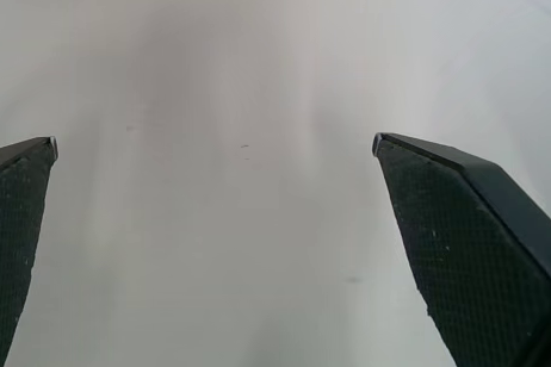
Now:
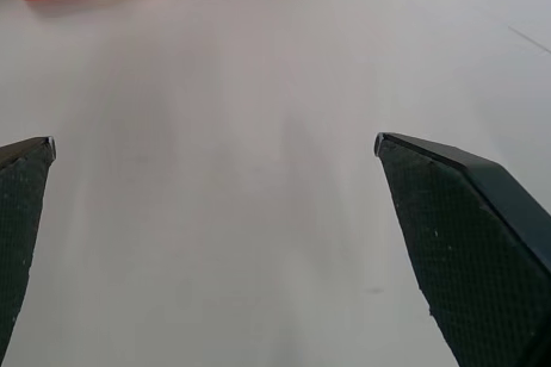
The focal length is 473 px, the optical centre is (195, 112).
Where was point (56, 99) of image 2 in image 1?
[56, 63]
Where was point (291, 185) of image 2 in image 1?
[283, 164]
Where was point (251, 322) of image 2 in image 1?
[222, 297]
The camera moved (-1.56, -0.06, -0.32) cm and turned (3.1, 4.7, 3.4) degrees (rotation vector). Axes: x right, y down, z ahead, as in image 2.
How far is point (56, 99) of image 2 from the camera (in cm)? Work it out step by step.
Same point in image 1: (56, 63)
Lens distortion: small
With the camera's turn undone = (56, 63) rotated by (-3.1, -4.7, -3.4) degrees = (11, 97)
Parallax in x = 11 - 56 = -45 px
Pixels from centre = 11 - 195 = -184 px
Depth = (focal length * move right - pixels from centre * move ahead) / parallax = (473 * (-1.56) - (-184) * (-0.32)) / (-45) = (-737.88 - 58.88) / (-45) = -796.76 / (-45) = 17.7 cm
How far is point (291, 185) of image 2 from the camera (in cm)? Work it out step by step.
Same point in image 1: (283, 164)
Lens distortion: small
With the camera's turn undone = (283, 164) rotated by (-3.1, -4.7, -3.4) degrees = (248, 185)
Parallax in x = 248 - 291 = -43 px
Pixels from centre = 248 - 195 = 53 px
Depth = (focal length * move right - pixels from centre * move ahead) / parallax = (473 * (-1.56) - 53 * (-0.32)) / (-43) = (-737.88 - (-16.96)) / (-43) = -720.92 / (-43) = 16.8 cm
